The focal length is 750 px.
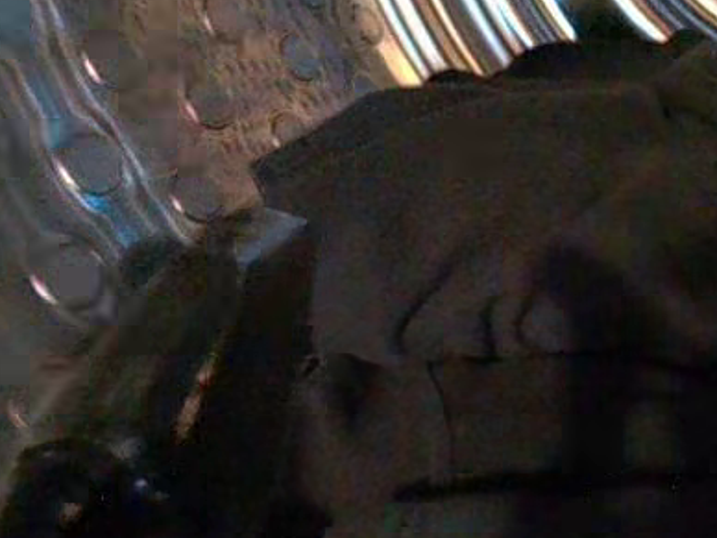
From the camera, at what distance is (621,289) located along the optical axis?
197mm

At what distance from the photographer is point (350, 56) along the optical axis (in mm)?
416

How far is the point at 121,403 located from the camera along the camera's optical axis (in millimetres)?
62

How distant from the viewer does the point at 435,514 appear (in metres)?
0.185

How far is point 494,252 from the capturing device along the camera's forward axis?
0.211 metres

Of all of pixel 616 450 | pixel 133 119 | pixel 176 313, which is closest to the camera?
pixel 176 313

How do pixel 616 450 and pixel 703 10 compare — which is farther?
pixel 703 10

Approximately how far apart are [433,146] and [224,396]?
0.160 meters

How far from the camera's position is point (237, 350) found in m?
0.072

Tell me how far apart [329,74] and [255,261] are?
347 millimetres

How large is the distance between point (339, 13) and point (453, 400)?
10.76 inches

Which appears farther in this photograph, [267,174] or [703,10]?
[703,10]

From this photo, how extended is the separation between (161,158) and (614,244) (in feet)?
0.650

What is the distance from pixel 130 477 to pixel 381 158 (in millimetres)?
171

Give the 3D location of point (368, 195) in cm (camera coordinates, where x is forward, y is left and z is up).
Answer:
(22.1, -0.3, 2.2)

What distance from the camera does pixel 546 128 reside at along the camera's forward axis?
211mm

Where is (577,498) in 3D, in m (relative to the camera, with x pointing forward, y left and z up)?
(0.171, -0.051, -0.054)

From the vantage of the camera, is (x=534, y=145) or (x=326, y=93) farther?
(x=326, y=93)

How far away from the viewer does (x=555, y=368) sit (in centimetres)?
20.1

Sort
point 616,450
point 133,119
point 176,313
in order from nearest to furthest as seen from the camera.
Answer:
1. point 176,313
2. point 616,450
3. point 133,119

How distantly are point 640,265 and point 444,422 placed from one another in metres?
0.069

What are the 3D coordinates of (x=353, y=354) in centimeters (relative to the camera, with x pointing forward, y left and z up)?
(22.2, 0.1, -2.5)

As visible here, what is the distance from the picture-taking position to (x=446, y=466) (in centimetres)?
19.5
